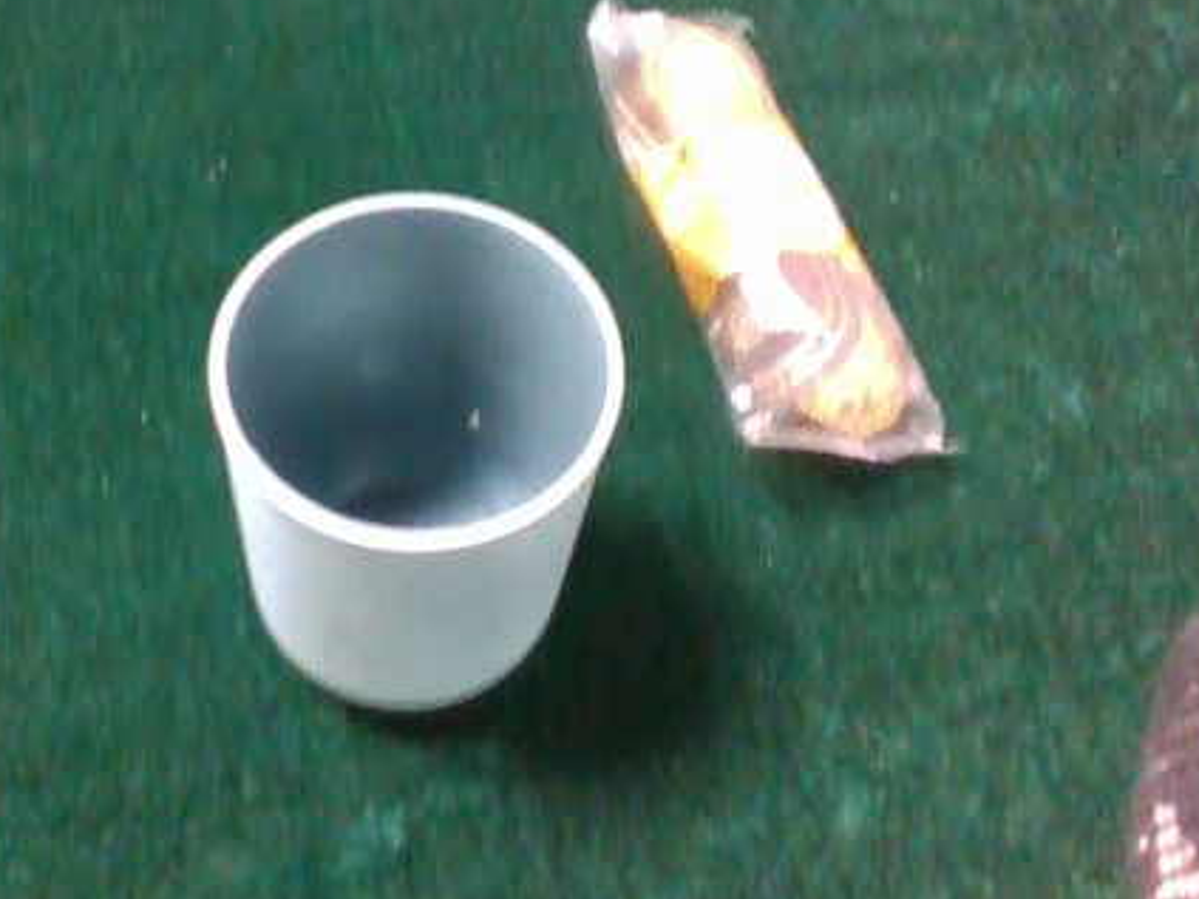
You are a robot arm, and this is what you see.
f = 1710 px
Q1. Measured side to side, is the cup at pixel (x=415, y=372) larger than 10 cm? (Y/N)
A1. N

